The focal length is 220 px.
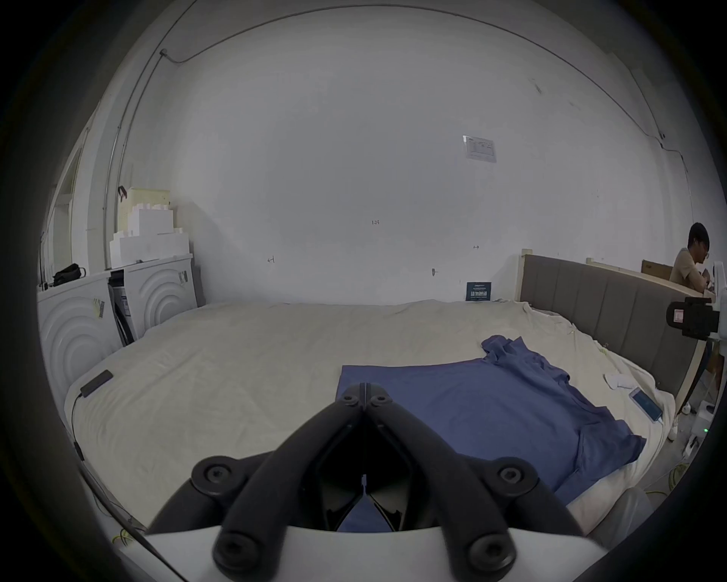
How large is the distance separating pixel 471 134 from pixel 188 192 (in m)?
2.007

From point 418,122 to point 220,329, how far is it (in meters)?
1.537

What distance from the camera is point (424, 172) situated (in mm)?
1084

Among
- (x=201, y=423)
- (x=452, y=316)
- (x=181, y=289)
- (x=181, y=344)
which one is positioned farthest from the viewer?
(x=181, y=289)

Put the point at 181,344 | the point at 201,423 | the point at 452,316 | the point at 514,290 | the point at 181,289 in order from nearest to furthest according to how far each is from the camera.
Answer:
1. the point at 201,423
2. the point at 181,344
3. the point at 452,316
4. the point at 181,289
5. the point at 514,290

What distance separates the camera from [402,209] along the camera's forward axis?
114.3 centimetres

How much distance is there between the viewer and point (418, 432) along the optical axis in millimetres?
65

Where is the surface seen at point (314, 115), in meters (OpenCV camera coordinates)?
(-0.309, -1.092, 1.015)

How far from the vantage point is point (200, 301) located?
4.220 feet

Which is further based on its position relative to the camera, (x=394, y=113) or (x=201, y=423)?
(x=394, y=113)

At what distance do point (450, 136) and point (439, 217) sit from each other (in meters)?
0.536

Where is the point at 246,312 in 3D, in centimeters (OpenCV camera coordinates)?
(-61.6, 10.9, 101.5)

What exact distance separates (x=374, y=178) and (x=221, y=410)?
48.52 inches

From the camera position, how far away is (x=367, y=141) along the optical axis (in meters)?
1.052

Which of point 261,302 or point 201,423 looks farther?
point 261,302

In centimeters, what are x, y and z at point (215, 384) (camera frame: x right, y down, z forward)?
(-40.1, 24.7, 45.3)

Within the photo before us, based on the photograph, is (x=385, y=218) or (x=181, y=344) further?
(x=385, y=218)

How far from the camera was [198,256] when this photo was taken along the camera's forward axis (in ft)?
4.094

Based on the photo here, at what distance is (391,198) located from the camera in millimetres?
1130

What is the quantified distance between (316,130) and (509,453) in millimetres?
1595

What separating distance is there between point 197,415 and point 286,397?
22.4 centimetres

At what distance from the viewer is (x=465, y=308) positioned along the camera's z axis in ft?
3.419

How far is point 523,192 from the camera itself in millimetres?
1060
